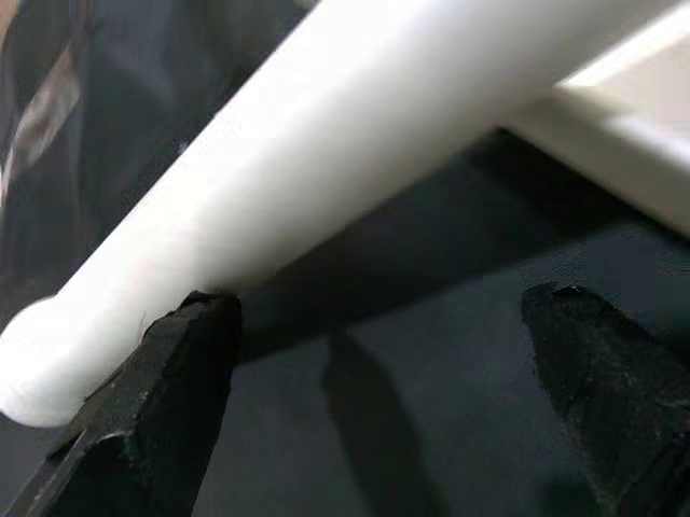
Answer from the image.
Operator: How much distance separates the camera from the spot at pixel 461,443? Use a full sentence.
Robot: From the viewpoint of this photo, the spot at pixel 461,443 is 10.9 centimetres away.
Operator: camera to the spot at pixel 181,106 distance pls
Use a full sentence.
Robot: As far as I can tell, the spot at pixel 181,106 is 20.2 centimetres from the camera.
Operator: Could you estimate how far the spot at pixel 519,229 is from the camera? Use a full sentence.
Robot: The distance between the lens and the spot at pixel 519,229 is 11.1 centimetres.
Operator: Checking: how far is the spot at pixel 130,225 from my camera right now? Use a full sentence.
Robot: From the lens, the spot at pixel 130,225 is about 9.7 centimetres away.
Operator: Compute the depth of the spot at pixel 334,368 in camera coordinates. Use a full sentence.
Robot: As far as I can tell, the spot at pixel 334,368 is 12.8 centimetres from the camera.
